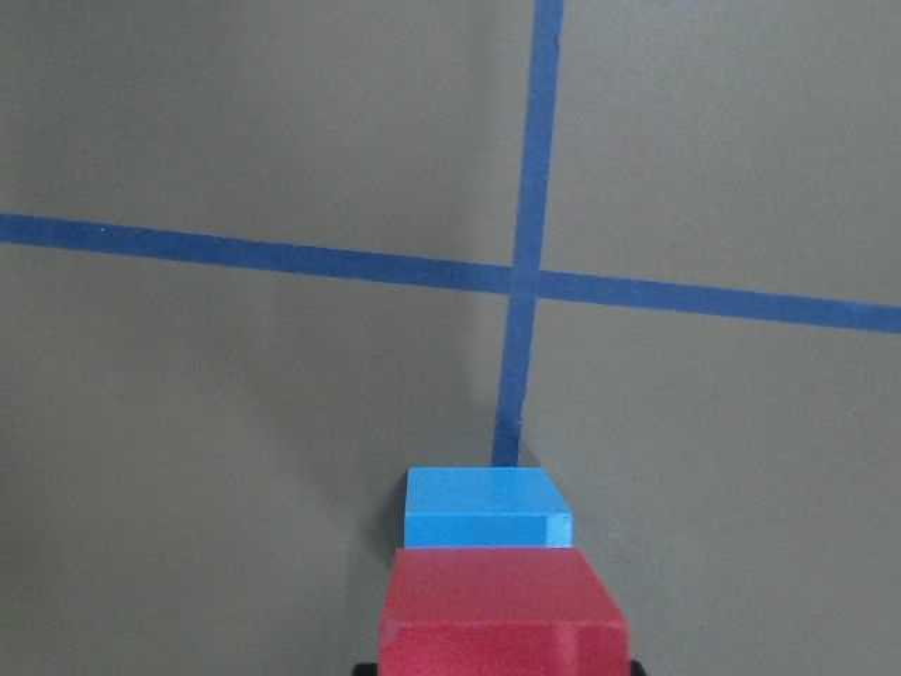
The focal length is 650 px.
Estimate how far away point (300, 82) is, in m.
0.22
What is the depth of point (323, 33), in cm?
22.2
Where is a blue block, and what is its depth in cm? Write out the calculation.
Pixel: (458, 506)
Endpoints: (406, 507), (568, 507)
Span in pixels = 568 − 406 = 162 px
Real span ≈ 4.9 cm
Depth = focal length × real span ÷ span in pixels = 650 × 4.9 ÷ 162 = 19.7 cm
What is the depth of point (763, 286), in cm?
23.9
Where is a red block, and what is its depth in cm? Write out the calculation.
Pixel: (508, 611)
Endpoints: (383, 611), (620, 611)
Span in pixels = 620 − 383 = 237 px
Real span ≈ 5.2 cm
Depth = focal length × real span ÷ span in pixels = 650 × 5.2 ÷ 237 = 14.3 cm
